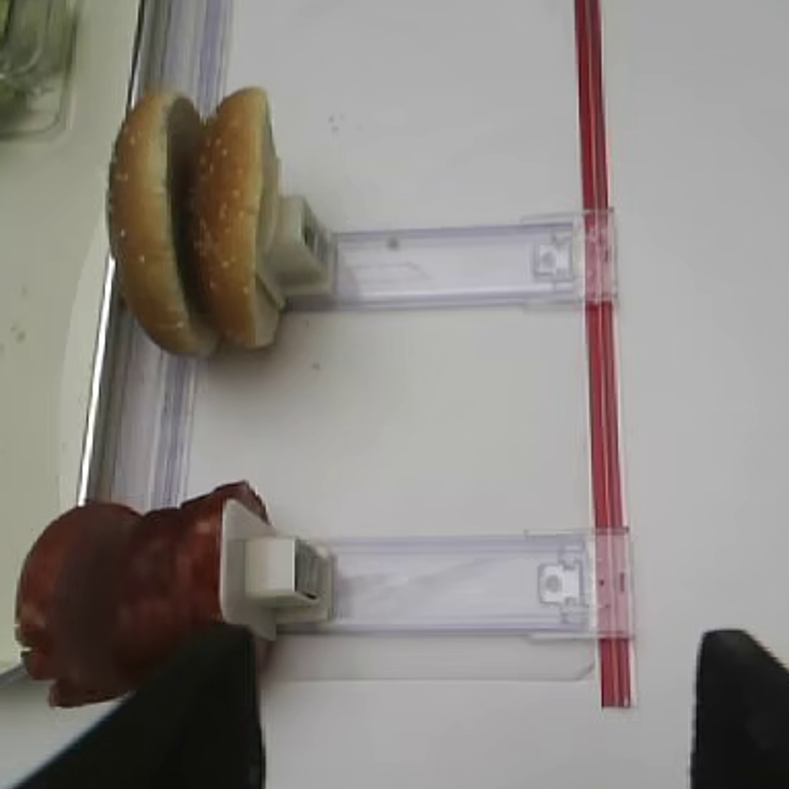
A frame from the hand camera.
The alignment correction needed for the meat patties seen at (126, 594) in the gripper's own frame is 0.107 meters left and 0.087 meters down.
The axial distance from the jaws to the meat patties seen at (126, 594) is 0.171 meters.
